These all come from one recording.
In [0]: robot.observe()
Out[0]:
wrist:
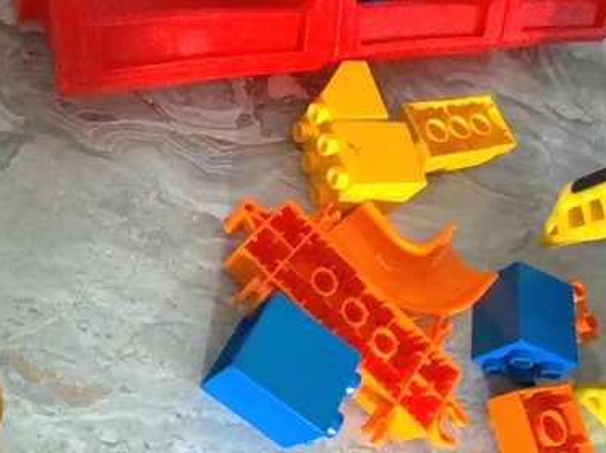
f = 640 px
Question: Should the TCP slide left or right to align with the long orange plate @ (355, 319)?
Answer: right

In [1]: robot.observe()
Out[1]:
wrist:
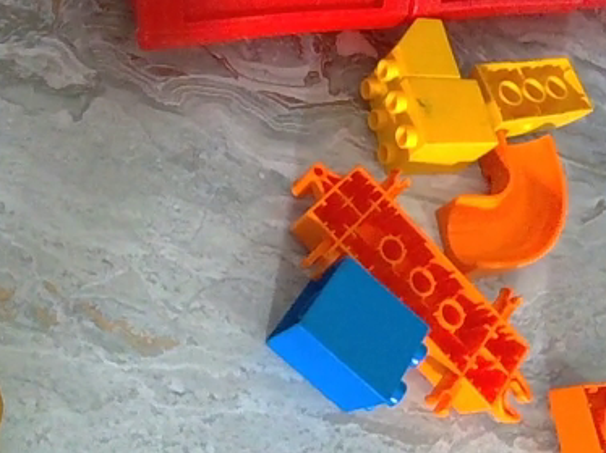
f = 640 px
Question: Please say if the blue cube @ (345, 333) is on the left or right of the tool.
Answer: right

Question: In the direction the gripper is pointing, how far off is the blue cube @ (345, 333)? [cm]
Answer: 9.1

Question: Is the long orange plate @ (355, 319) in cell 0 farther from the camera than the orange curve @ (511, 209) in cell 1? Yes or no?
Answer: No.

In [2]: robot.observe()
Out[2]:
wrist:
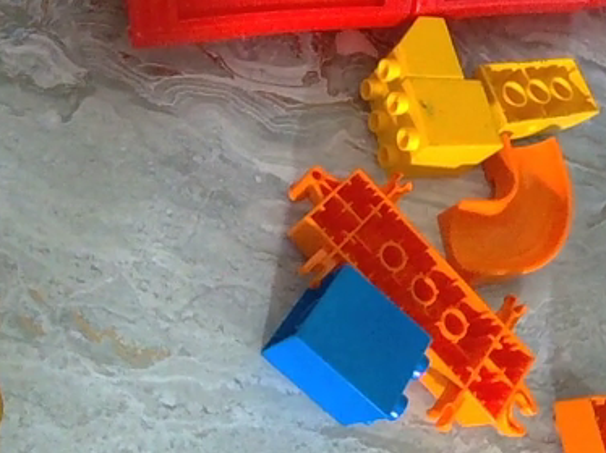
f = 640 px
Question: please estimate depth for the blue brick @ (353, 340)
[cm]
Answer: 19.7

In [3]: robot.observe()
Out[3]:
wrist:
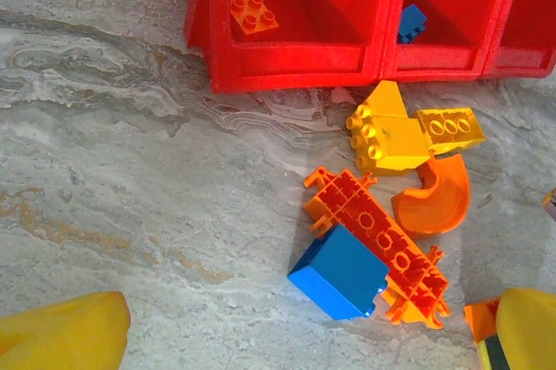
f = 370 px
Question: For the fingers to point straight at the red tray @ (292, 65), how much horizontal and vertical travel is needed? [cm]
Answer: left by 1.2, up by 3.4

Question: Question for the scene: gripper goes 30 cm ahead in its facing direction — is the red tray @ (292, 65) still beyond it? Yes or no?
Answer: No.

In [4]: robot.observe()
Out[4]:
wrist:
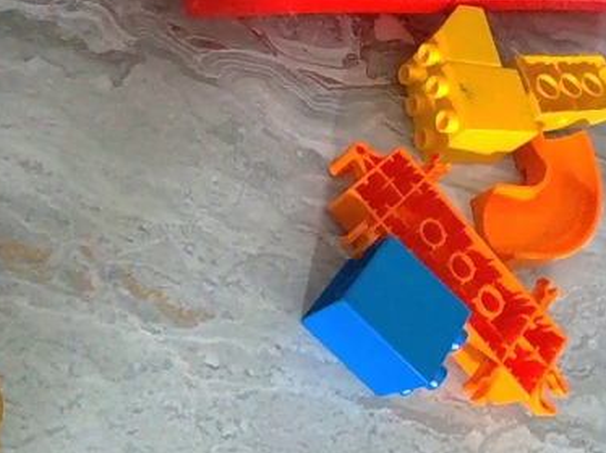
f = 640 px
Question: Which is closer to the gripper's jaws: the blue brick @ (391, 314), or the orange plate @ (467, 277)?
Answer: blue brick

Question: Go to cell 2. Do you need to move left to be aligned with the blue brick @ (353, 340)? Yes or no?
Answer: No.

